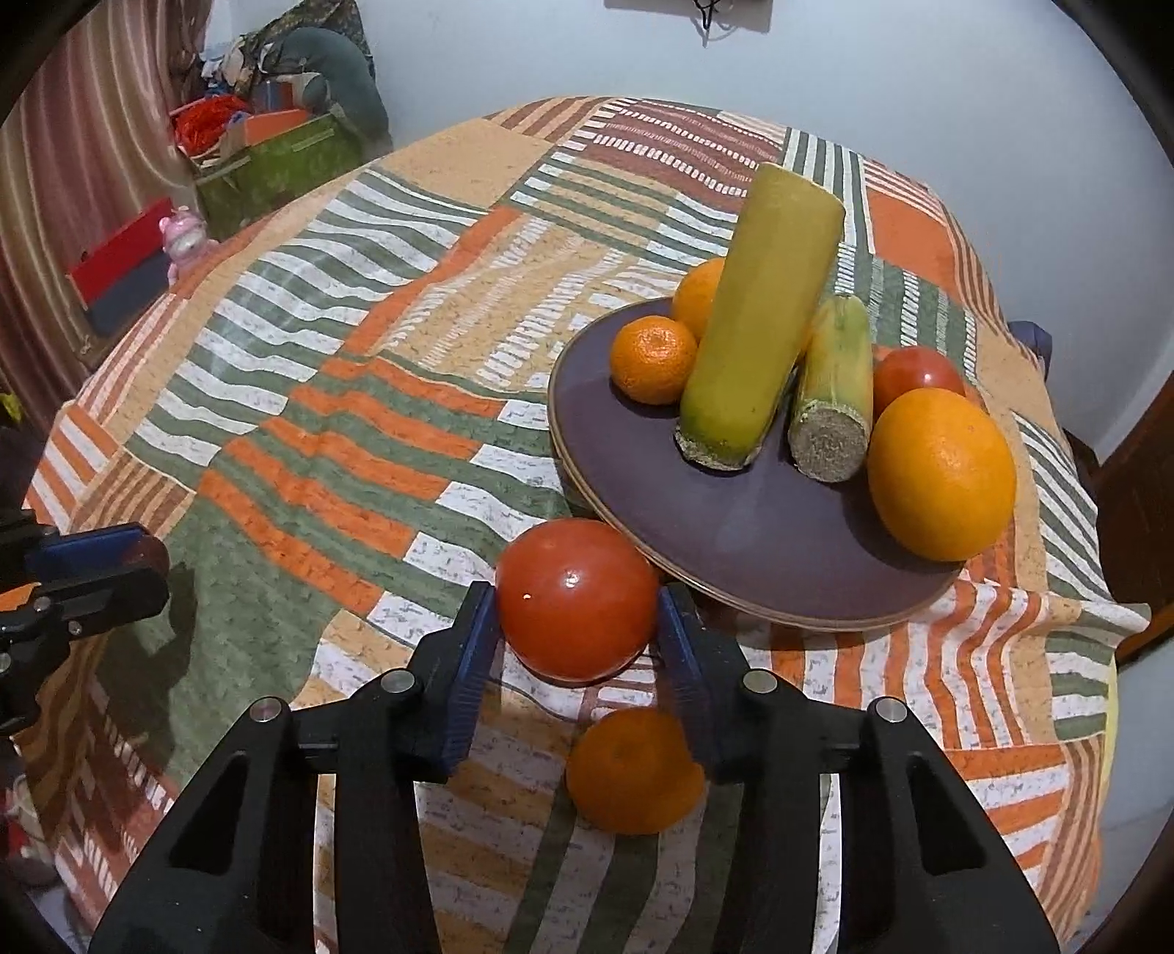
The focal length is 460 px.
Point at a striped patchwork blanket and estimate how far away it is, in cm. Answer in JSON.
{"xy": [323, 419], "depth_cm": 19.2}
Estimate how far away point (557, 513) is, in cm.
16.0
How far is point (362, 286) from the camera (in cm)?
25.2
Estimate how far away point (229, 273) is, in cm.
22.6
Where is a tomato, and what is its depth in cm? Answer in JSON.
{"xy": [577, 591], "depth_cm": 10.9}
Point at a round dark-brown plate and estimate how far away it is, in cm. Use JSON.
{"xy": [789, 548], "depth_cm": 14.5}
